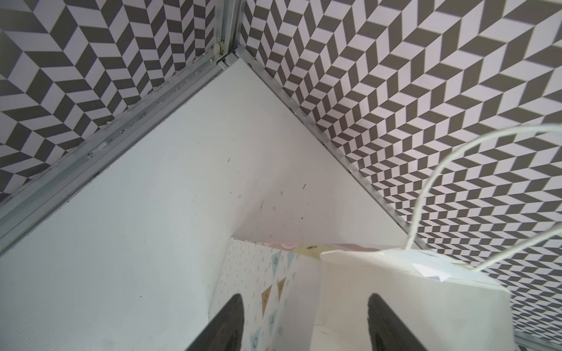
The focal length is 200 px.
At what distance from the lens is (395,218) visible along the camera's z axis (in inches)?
20.54

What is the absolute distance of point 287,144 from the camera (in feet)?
1.353

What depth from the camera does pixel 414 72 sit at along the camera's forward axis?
27.9cm

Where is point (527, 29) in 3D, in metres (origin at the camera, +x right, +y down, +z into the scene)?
(0.232, -0.154, 0.200)

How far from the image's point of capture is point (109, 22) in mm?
219

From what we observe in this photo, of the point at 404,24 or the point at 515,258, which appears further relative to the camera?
the point at 515,258

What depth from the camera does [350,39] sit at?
290 millimetres

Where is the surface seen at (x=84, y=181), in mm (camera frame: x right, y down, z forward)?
(-298, -10, 274)

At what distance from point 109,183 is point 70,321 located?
16.0 cm

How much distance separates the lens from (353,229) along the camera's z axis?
455 mm

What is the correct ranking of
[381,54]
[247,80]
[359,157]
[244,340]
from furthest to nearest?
[359,157] > [247,80] > [381,54] > [244,340]

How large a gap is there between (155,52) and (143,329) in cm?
36.9

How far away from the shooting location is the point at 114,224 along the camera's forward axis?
0.271 metres

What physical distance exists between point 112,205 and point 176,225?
8.4 cm

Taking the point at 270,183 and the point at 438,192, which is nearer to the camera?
the point at 270,183

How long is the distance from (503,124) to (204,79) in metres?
0.477

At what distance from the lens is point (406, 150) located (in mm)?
383

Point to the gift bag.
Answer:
(349, 291)
